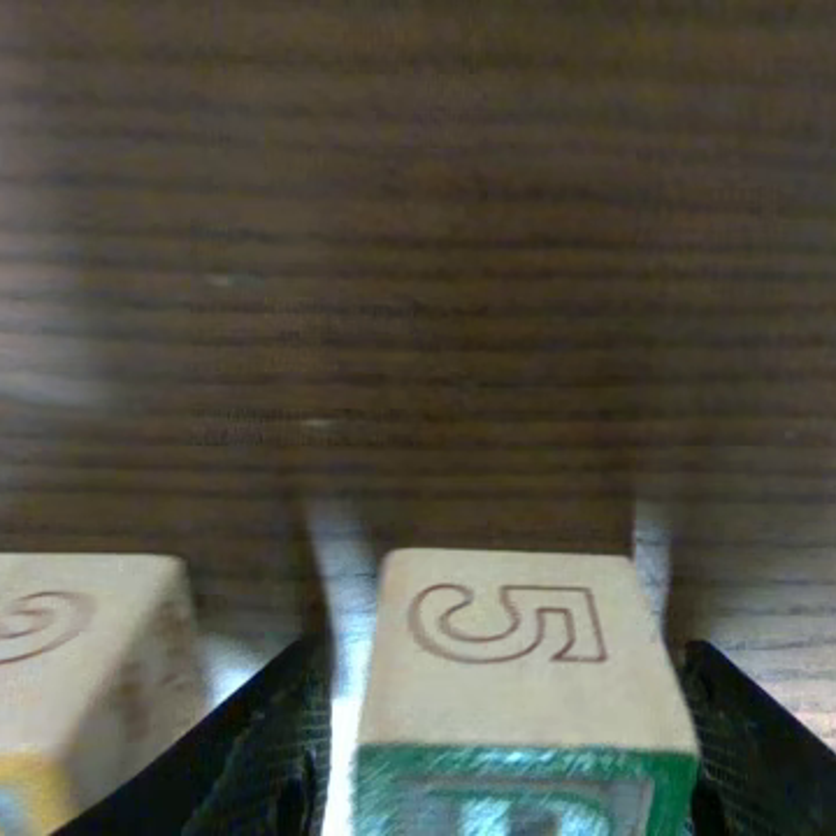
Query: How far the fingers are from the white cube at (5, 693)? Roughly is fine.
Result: 2 in
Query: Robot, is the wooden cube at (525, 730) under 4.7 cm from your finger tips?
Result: yep
